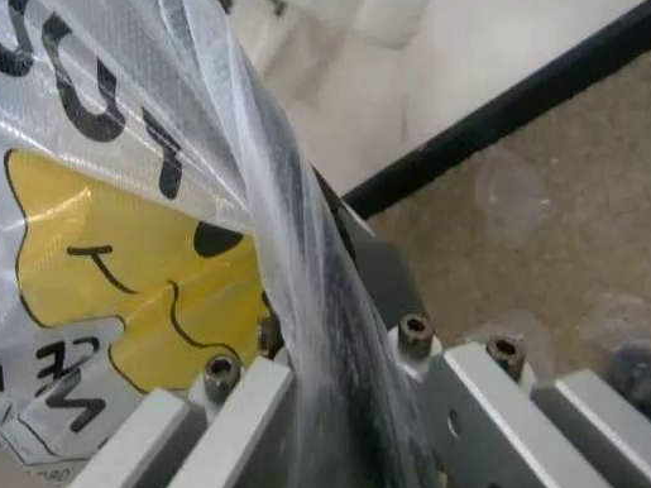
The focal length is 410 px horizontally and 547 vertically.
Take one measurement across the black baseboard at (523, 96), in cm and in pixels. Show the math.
Actual span ≈ 4.2 cm
Edge pixels: (516, 84), (536, 116)
Span in pixels = √((536 - 516)² + (116 - 84)²) = 38 px
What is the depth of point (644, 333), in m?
0.359
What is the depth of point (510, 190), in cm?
47.1
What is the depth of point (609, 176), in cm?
41.2
